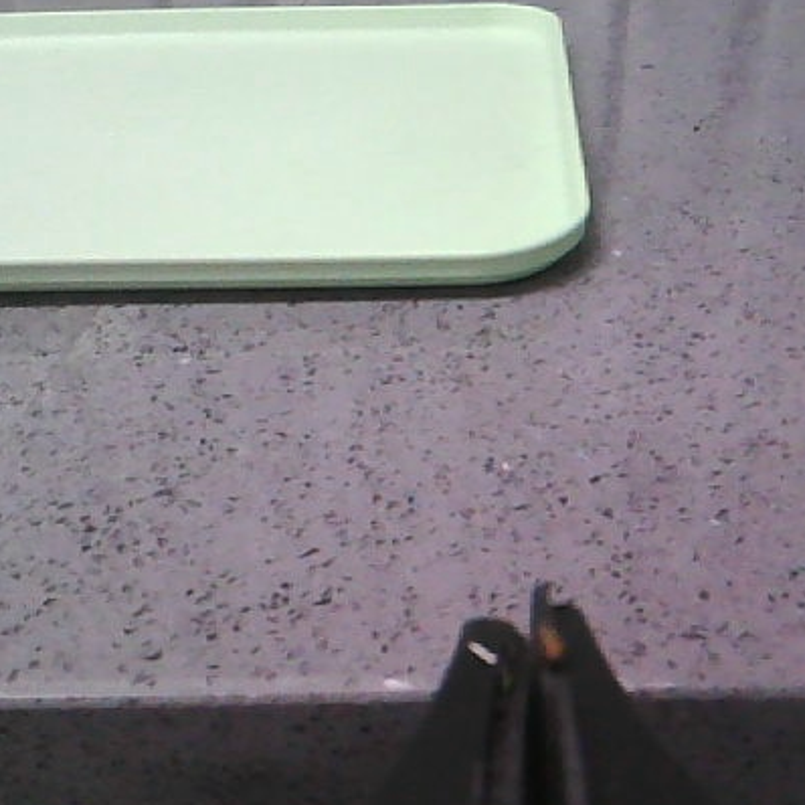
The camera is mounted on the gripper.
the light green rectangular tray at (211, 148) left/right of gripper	left
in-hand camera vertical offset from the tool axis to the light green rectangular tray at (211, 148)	0.036m up
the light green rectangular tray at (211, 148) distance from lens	0.361m
